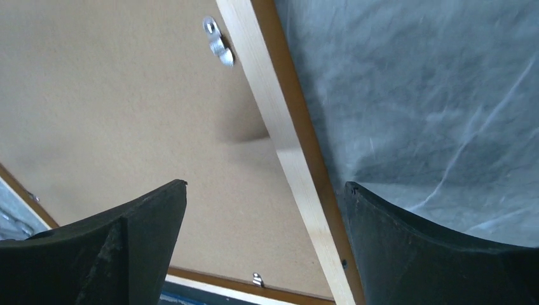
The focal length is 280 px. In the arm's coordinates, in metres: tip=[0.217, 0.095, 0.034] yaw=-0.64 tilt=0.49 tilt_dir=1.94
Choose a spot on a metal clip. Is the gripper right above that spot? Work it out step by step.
Metal clip: at (221, 51)
Where the gripper would land: (278, 165)
Gap right in the picture ≈ -0.029 m
Gap up in the picture ≈ 0.064 m
Picture right, in the arm's axes = (cos(yaw), sin(yaw)) = (cos(-0.64), sin(-0.64)) = (0.802, -0.597)
Picture up, in the arm's axes = (-sin(yaw), cos(yaw)) = (0.597, 0.802)
Move = gap right × picture right + gap up × picture up = -0.029 × (0.802, -0.597) + 0.064 × (0.597, 0.802) = (0.015, 0.069) m
Goal = tip + move = (0.217, 0.095) + (0.015, 0.069) = (0.232, 0.164) m
Length of the move = √(0.015² + 0.069²) = 0.071 m
Lined up (within 0.02 m)? 0.071 ≥ 0.02, so no
